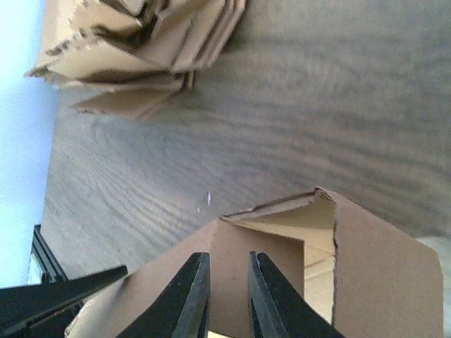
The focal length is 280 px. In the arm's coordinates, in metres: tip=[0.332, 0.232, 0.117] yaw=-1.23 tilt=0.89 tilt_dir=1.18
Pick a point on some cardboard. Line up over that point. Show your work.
Cardboard: pixel (371, 279)
Spot straight below the gripper: (341, 237)
Error right in the image ~ 0.036 m
Error up in the image ~ -0.004 m
Image right, in the arm's axes = (cos(yaw), sin(yaw)) = (cos(-1.23), sin(-1.23)) = (0.334, -0.942)
Image up, in the arm's axes = (-sin(yaw), cos(yaw)) = (0.942, 0.334)
Move = error right * image right + error up * image up = 0.036 * (0.334, -0.942) + (-0.004) * (0.942, 0.334) = (0.008, -0.035) m
Target = tip + move = (0.332, 0.232) + (0.008, -0.035) = (0.340, 0.197) m
Distance to move = sqrt(0.008**2 + (-0.035)**2) = 0.036 m
Lined up to begin with (within 0.02 m)? 0.036 >= 0.02, so no
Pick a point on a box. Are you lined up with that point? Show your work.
Box: pixel (108, 46)
Spot straight below the gripper: (341, 237)
Error right in the image ~ -0.141 m
Error up in the image ~ 0.144 m
Image right, in the arm's axes = (cos(yaw), sin(yaw)) = (cos(-1.23), sin(-1.23)) = (0.334, -0.942)
Image up, in the arm's axes = (-sin(yaw), cos(yaw)) = (0.942, 0.334)
Move = error right * image right + error up * image up = -0.141 * (0.334, -0.942) + 0.144 * (0.942, 0.334) = (0.089, 0.181) m
Target = tip + move = (0.332, 0.232) + (0.089, 0.181) = (0.421, 0.413) m
Distance to move = sqrt(0.089**2 + 0.181**2) = 0.202 m
Lined up (within 0.02 m)? 0.202 >= 0.02, so no
